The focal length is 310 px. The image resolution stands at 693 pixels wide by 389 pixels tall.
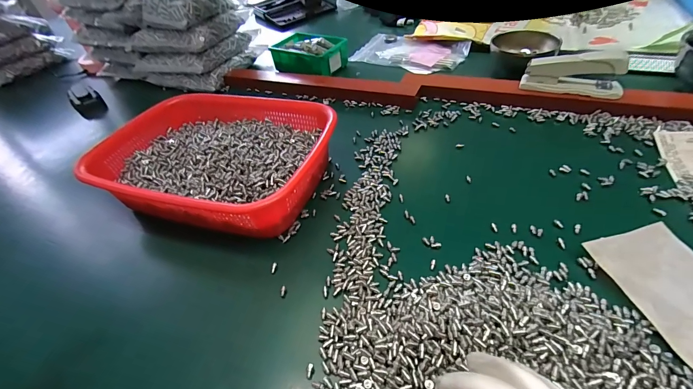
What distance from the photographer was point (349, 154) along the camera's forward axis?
45.5 centimetres

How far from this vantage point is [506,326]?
0.244 metres

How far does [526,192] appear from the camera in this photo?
0.363m

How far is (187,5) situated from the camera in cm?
56.8

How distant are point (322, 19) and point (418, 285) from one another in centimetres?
92.5

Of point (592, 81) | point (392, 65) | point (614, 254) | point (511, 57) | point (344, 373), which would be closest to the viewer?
point (344, 373)

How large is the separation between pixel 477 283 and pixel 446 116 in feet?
0.971

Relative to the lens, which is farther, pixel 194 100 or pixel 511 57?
pixel 511 57

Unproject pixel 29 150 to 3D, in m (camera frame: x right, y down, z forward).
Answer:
(-1.104, -0.153, 1.095)

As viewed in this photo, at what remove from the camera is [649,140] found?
15.63 inches

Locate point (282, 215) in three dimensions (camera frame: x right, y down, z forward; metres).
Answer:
(-0.069, 0.022, 0.340)

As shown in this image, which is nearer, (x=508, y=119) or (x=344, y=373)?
(x=344, y=373)

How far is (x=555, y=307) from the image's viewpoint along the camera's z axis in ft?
0.829

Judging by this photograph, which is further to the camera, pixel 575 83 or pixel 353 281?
pixel 575 83

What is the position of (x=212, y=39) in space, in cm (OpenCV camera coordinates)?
(-26.8, -31.0, 62.8)

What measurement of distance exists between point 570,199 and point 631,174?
0.088m

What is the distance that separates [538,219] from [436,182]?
0.383 feet

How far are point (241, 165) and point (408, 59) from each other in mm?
443

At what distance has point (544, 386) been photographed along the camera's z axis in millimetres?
172

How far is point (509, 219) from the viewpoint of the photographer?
0.335 meters

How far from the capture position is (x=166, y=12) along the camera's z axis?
571 millimetres

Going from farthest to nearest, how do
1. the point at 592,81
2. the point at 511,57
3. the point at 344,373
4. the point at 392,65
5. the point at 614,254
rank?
the point at 392,65 → the point at 511,57 → the point at 592,81 → the point at 614,254 → the point at 344,373

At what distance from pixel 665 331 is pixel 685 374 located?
0.095ft
